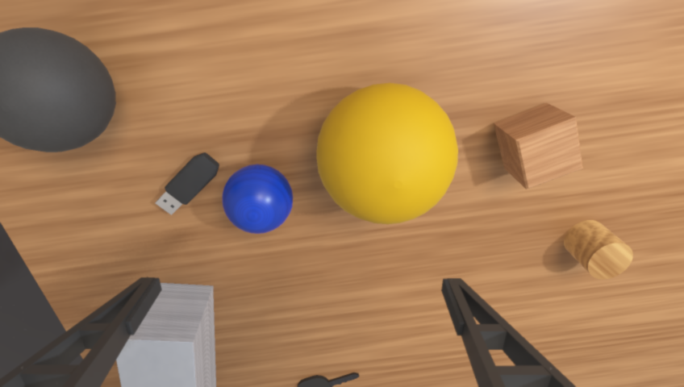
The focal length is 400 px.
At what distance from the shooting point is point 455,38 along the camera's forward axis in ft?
0.708

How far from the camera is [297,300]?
292 mm

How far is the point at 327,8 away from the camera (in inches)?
8.11

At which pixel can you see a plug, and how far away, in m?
[188,182], 0.237 m

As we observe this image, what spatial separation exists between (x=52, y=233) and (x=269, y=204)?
6.06 inches

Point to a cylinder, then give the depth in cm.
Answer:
(598,249), 25.1 cm

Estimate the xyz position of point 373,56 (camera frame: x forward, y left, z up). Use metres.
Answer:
(0.218, -0.017, 0.075)

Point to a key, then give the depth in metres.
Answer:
(325, 381), 0.328 metres

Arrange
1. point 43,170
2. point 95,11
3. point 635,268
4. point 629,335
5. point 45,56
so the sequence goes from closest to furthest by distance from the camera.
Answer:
1. point 45,56
2. point 95,11
3. point 43,170
4. point 635,268
5. point 629,335

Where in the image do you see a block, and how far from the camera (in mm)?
(539, 144), 212 mm

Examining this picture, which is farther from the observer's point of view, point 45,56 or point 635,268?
point 635,268

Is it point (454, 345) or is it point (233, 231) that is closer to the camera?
point (233, 231)

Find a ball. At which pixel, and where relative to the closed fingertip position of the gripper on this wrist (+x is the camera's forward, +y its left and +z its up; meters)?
(257, 198), offset (0.091, 0.032, 0.024)

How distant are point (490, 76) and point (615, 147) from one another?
9.7 centimetres

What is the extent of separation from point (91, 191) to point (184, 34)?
114 mm

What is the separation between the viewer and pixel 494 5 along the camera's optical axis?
210 mm

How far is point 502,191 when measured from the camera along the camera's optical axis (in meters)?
0.260

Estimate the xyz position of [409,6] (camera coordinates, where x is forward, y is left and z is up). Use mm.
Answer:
(208, -35, 97)

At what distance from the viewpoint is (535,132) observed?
210 millimetres

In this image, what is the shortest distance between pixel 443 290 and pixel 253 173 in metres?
0.131

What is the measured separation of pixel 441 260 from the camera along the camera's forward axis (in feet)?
0.926

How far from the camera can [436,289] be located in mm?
294
